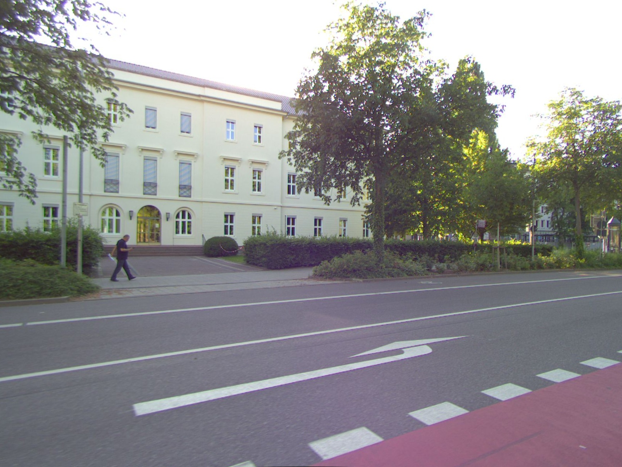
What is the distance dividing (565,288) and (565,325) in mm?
6362

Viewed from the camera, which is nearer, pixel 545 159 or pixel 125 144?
pixel 545 159

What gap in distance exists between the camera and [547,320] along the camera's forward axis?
720 cm

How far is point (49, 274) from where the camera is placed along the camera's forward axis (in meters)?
10.2

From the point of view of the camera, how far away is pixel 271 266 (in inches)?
796

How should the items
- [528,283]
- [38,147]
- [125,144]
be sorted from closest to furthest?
[528,283] < [38,147] < [125,144]

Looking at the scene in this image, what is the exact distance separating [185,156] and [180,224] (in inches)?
218

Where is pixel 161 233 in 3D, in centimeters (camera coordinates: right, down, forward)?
(-1237, 3, 3141)

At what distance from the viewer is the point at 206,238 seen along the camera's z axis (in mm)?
28655

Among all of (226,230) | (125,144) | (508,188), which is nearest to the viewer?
(508,188)

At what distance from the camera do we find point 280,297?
32.0ft

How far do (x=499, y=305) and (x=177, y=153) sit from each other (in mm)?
29149

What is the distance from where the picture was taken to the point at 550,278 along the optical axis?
50.5 feet

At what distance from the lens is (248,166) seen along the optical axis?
35.1 m

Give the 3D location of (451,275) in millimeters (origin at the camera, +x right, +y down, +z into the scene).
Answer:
(6129, 1762, 16784)

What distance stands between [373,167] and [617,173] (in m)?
16.5

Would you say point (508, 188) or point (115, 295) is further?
point (508, 188)

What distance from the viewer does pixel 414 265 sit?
57.8 feet

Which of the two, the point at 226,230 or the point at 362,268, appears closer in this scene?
the point at 362,268

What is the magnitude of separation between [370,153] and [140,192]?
22297mm

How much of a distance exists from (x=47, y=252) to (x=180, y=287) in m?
6.37

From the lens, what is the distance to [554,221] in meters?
74.7

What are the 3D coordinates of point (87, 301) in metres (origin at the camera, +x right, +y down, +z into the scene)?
(-5.47, 1.58, 9.26)
